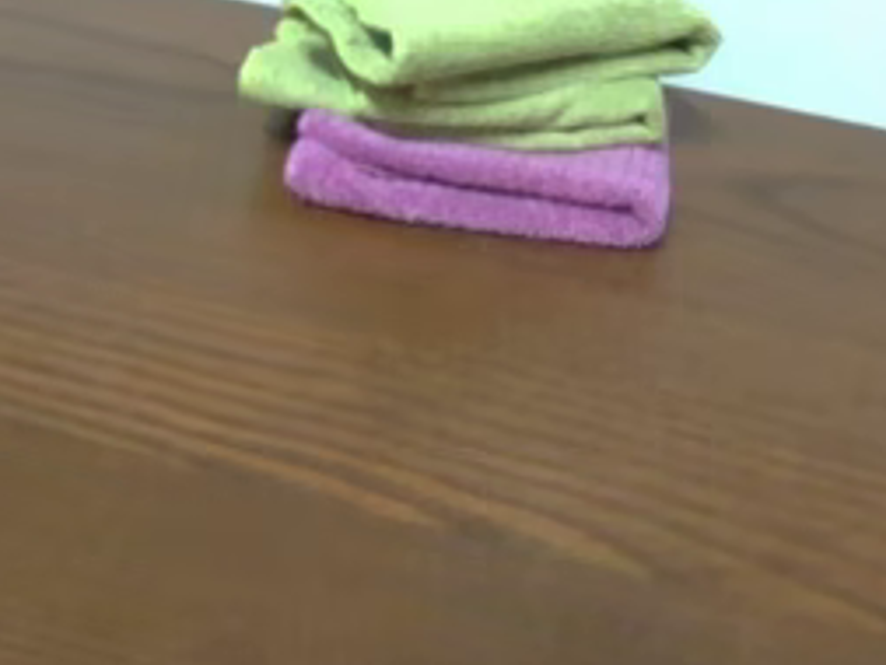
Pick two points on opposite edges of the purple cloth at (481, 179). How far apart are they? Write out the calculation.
Real size ≈ 15.2 cm
Edge pixels: (288, 159), (668, 200)
Apparent size = √((668 − 288)² + (200 − 159)²) = 382 px
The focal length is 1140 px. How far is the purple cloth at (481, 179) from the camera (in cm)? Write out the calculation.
Depth = focal length × real size / apparent size = 1140 × 15.2 / 382 = 45.4 cm
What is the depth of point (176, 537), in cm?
31.4
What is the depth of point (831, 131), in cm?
58.5
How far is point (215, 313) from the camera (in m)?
0.396
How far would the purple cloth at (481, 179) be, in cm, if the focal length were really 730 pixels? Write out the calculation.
Depth = focal length × real size / apparent size = 730 × 15.2 / 382 = 29.0 cm
